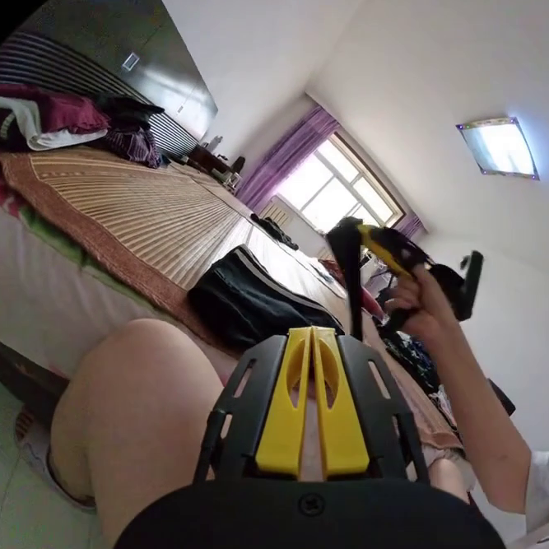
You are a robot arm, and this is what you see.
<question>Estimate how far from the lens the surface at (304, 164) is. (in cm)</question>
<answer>572.3 cm.</answer>
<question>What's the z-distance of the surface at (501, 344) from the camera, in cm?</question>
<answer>259.1 cm.</answer>
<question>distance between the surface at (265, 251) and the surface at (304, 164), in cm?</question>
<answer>528.4 cm.</answer>
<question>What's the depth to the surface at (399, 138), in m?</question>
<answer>4.143 m.</answer>
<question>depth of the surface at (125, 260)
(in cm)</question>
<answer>34.7 cm.</answer>
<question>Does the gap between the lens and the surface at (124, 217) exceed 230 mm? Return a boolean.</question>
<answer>True</answer>
